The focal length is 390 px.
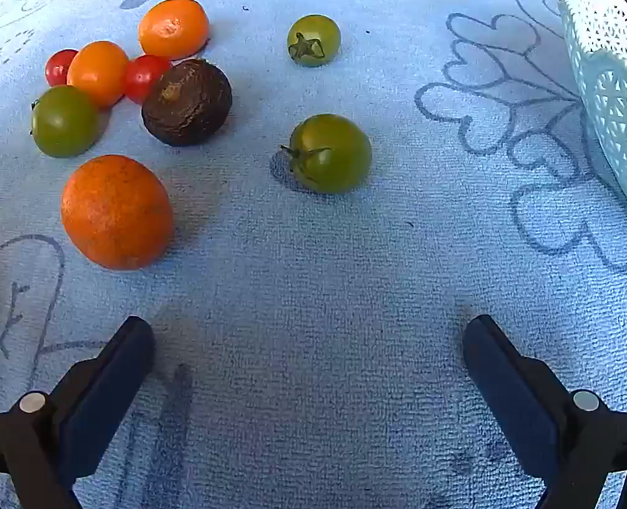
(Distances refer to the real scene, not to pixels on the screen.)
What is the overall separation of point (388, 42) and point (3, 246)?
23.0cm

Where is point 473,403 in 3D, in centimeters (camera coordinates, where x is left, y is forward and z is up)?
(-4.7, 10.1, -4.5)

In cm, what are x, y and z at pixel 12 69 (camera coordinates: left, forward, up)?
(23.5, 20.4, 13.7)

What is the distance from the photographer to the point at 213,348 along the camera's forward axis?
0.113m

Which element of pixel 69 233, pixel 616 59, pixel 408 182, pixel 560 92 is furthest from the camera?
pixel 560 92

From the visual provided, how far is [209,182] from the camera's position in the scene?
0.475 feet

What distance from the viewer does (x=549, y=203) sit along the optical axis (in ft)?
0.438

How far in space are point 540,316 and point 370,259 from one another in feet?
0.204

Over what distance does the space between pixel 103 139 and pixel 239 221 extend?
0.089 meters

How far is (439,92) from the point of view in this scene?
171 millimetres

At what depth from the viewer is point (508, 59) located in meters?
0.188

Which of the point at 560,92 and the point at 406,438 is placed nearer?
the point at 406,438

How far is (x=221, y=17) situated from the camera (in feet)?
0.717

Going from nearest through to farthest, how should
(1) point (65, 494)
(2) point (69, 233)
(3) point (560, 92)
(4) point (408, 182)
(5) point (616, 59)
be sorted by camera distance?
1. (1) point (65, 494)
2. (5) point (616, 59)
3. (2) point (69, 233)
4. (4) point (408, 182)
5. (3) point (560, 92)

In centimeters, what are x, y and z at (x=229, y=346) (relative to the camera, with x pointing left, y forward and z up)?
(2.5, 11.3, -2.9)

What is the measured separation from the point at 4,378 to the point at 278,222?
0.121 metres

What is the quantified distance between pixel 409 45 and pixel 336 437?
0.203 m

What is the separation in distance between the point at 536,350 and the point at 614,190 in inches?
3.57

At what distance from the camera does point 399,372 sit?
10.8cm

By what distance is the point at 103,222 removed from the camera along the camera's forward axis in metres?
0.102

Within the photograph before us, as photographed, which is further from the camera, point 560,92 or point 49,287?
point 560,92

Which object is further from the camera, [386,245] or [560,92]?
[560,92]

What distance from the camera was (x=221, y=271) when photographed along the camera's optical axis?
0.414ft
